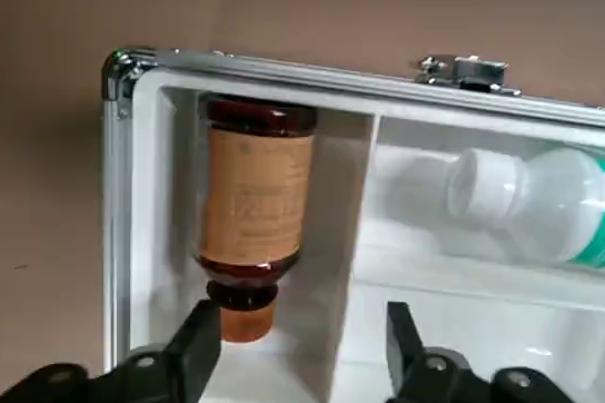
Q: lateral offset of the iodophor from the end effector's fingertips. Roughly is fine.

left by 2 cm

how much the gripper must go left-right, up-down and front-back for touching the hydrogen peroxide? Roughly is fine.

right by 10 cm, up by 4 cm, forward by 0 cm

